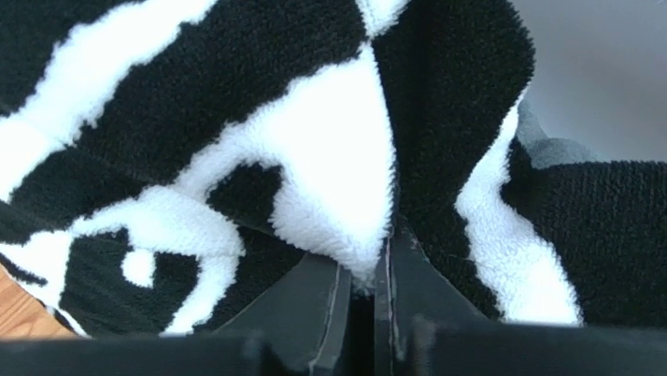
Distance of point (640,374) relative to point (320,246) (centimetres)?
8.4
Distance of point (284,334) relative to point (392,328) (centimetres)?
1.4
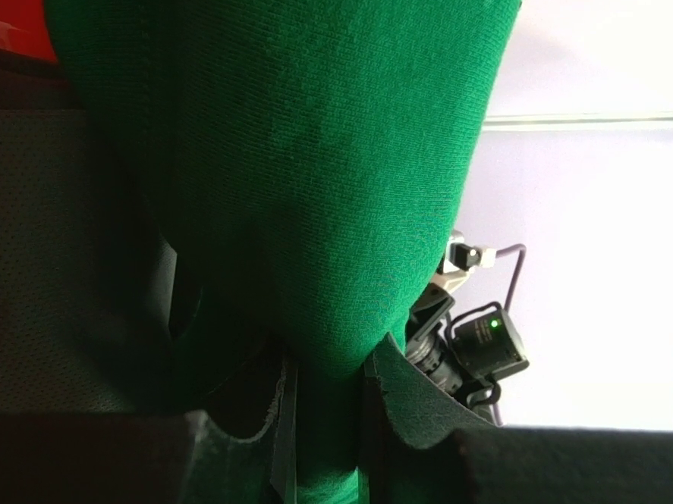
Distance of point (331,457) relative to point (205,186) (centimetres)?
7.3
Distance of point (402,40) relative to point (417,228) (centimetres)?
3.7
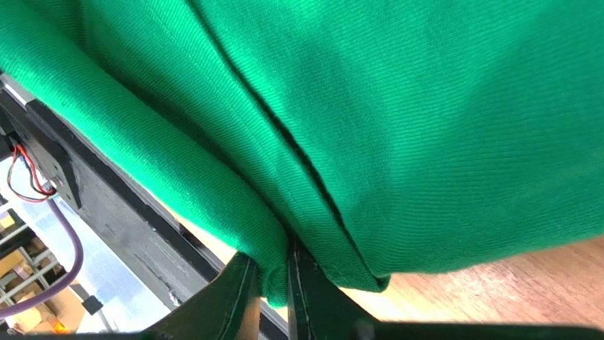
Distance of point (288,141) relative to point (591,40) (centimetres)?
6.8
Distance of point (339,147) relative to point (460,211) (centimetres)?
3.0
